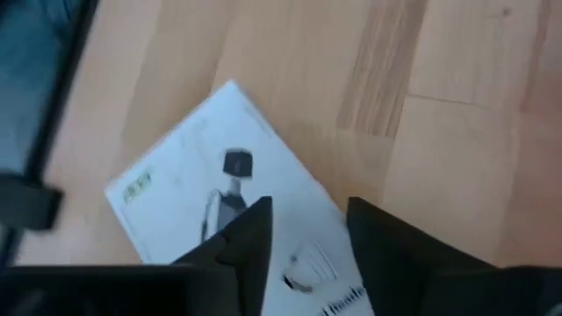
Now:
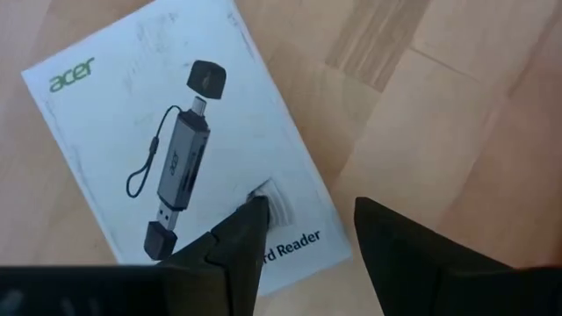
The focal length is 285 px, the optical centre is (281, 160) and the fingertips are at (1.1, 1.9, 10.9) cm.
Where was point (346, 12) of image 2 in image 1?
[344, 82]
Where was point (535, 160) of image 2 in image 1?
out of view
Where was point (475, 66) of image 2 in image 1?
[478, 94]
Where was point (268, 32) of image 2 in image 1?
[282, 114]
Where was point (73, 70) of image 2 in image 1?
[138, 181]
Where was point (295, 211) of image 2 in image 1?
[337, 266]
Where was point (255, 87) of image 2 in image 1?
[277, 160]
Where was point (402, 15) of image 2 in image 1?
[393, 71]
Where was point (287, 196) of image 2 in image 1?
[326, 253]
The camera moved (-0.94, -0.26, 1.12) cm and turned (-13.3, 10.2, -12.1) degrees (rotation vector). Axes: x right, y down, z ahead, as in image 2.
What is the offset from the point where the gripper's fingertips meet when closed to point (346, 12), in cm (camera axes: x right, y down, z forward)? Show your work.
Match in image 1: (344, 82)
Lens distortion: small
With the camera's turn undone = (344, 82) rotated by (13.3, -10.2, 12.1) degrees = (319, 20)
Shift in x = 319 − 346 = -27 px
Pixels from centre = 319 − 281 = 38 px
Depth = (focal length × move right − pixels from centre × move ahead) / shift = (285 × (-0.94) − 38 × 1.12) / (-27) = (-267.9 − 42.56) / (-27) = -310.46 / (-27) = 11.5 cm
Right of the camera = (x − centre x) × depth / focal length = (346 − 281) × 11.5 / 285 = 2.6 cm
Down from the camera = (y − centre y) × depth / focal length = (12 − 160) × 11.5 / 285 = -6.0 cm
Offset = (right, down, depth) − fingertips = (2.6, -6.0, 11.5) − (1.1, 1.9, 10.9) = (1.5, -7.9, 0.6) cm
Between the fingers? no
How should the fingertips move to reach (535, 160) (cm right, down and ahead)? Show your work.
Match in image 1: out of view, so can't triangulate
Depth ≈ 11.2 cm
Right of the camera = (x − centre x) × depth / focal length = (535 − 281) × 11.2 / 285 = 10.0 cm
Down from the camera = (y − centre y) × depth / focal length = (160 − 160) × 11.2 / 285 = 0.0 cm
Offset = (right, down, depth) − fingertips = (10.0, 0.0, 11.2) − (1.1, 1.9, 10.9) = (8.9, -1.9, 0.3) cm
Between the fingers? no
